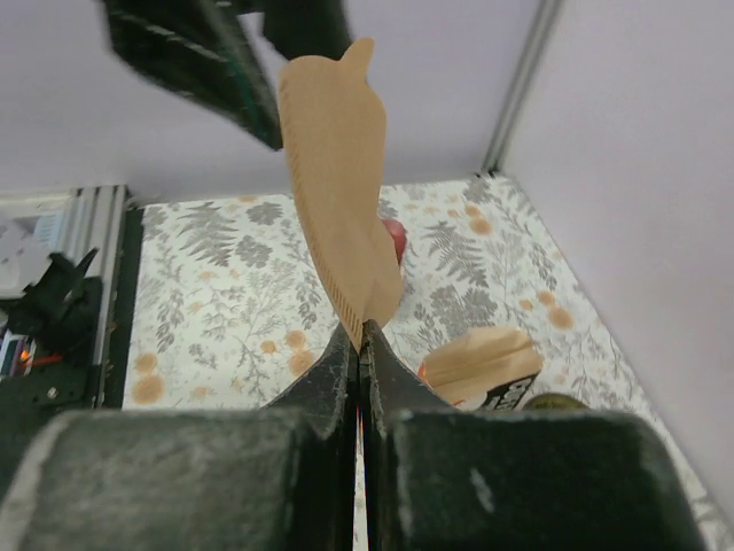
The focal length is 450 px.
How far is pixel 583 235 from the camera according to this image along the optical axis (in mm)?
736

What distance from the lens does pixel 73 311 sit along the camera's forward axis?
22.95 inches

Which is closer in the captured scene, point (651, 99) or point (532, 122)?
point (651, 99)

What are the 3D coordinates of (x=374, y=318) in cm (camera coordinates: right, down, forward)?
(0.3, 1.3, 14.2)

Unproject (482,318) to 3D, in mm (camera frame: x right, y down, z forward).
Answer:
(181, 64, 693)

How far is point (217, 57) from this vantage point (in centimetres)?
17.5

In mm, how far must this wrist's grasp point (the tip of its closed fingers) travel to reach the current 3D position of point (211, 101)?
119

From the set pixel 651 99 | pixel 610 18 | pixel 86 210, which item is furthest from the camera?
pixel 86 210

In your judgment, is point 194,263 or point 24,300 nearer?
point 24,300

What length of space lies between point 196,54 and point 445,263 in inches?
24.20

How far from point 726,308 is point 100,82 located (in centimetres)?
88.6

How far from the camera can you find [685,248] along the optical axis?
55.5 centimetres

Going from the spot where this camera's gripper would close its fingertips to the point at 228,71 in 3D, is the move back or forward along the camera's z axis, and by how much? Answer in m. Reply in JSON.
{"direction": "forward", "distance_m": 0.026}

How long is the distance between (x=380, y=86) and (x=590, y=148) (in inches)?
14.02

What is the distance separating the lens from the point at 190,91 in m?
0.19

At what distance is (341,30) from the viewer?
0.20 m

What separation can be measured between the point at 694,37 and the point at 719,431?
0.47m

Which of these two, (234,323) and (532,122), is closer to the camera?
(234,323)

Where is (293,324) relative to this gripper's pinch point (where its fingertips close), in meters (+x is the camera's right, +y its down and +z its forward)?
(-0.104, 0.052, 0.511)

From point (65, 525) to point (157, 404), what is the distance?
613mm

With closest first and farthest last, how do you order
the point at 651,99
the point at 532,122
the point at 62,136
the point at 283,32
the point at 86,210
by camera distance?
the point at 283,32 < the point at 651,99 < the point at 62,136 < the point at 86,210 < the point at 532,122

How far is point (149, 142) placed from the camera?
2.477ft

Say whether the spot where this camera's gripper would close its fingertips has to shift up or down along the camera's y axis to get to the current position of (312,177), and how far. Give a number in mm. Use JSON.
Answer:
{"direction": "up", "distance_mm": 44}

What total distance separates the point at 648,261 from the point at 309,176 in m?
0.64

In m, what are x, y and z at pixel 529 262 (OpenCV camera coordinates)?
(0.283, -0.026, 0.774)

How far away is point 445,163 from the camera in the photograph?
3.087ft

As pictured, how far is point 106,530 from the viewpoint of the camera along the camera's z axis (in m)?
0.03
